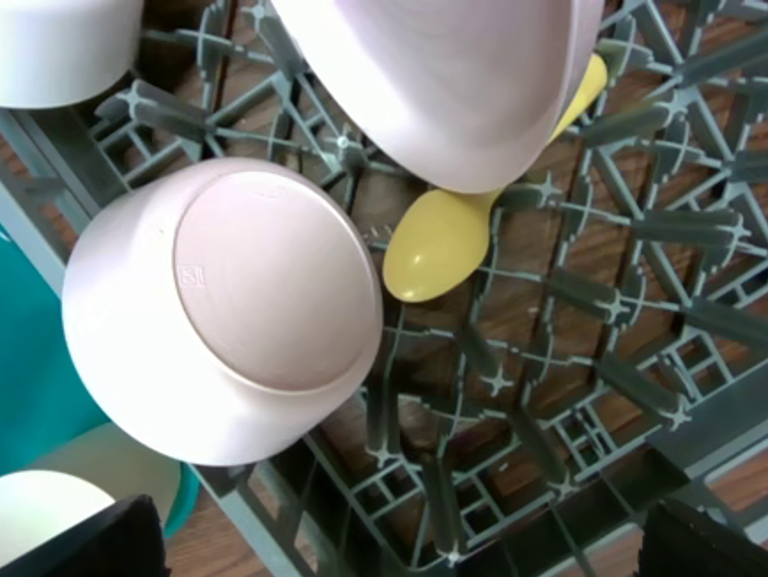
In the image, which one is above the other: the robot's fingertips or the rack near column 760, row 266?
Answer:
In the image, the rack near column 760, row 266 is above the robot's fingertips.
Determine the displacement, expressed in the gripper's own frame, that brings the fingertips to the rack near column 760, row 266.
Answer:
Move 18.8 cm right, 2.9 cm down and 21.3 cm forward.
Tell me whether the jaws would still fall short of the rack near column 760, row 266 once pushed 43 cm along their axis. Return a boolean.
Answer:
False
